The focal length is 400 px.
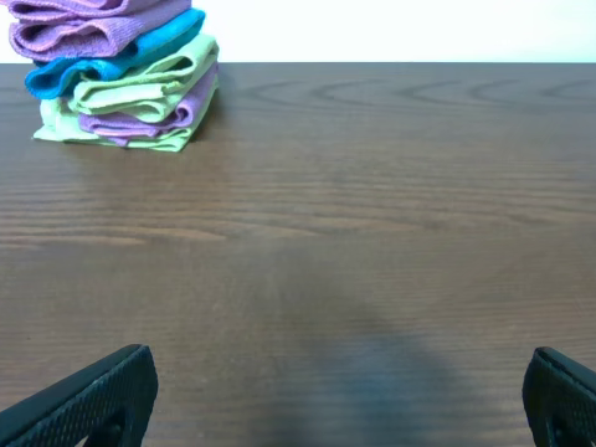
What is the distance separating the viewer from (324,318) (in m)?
0.270

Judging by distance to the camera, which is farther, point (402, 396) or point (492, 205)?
point (492, 205)

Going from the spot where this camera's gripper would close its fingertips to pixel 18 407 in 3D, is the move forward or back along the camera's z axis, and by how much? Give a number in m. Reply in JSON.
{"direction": "back", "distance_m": 0.027}

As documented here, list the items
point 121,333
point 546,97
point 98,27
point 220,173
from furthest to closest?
point 546,97 > point 220,173 > point 98,27 > point 121,333

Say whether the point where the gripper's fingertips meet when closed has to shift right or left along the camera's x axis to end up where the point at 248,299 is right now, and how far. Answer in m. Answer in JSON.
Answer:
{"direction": "left", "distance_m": 0.042}

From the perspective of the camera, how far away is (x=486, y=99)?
1.640 feet

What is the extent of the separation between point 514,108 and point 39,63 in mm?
507

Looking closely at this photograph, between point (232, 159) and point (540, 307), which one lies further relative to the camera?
point (232, 159)

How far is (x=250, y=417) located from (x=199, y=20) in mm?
383

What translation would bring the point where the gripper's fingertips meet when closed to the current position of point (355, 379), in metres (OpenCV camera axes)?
(0.026, 0.059, 0.144)

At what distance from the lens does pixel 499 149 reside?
1.367 ft

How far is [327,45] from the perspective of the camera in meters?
0.585

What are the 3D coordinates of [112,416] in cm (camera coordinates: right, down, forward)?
(-3.7, 3.8, 8.3)

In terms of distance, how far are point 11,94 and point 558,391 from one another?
0.610 metres

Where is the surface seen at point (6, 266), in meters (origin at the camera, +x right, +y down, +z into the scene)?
(-0.209, 0.031, 0.312)

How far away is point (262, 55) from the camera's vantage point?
1.944 ft

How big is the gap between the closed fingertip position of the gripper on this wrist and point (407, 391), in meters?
0.161

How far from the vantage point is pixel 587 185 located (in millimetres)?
369

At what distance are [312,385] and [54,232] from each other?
24.0 cm

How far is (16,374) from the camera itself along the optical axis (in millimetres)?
250

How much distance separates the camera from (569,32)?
579 mm

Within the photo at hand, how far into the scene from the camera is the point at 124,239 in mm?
329

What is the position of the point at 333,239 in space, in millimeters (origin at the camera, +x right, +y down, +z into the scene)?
(29, 12, 323)

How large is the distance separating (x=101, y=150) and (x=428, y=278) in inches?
13.33

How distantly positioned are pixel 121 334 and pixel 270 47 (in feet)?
1.510

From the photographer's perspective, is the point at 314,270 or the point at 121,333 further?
the point at 314,270

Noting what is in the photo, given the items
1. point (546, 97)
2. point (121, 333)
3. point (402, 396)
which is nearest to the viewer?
point (402, 396)
